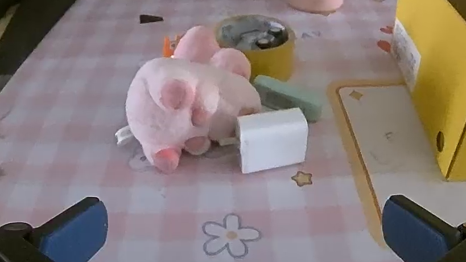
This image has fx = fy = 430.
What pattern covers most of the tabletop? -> It has a pink and white checked pattern.
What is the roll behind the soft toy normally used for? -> It is tape, normally used for sticking things together or sealing packages.
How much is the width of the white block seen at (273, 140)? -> It's about 5.3 cm across.
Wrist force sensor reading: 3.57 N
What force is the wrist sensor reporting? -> 3.57 N
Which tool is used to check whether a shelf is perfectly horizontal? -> A spirit level
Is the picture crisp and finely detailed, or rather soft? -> The picture is rather soft, with fine details looking smudged.
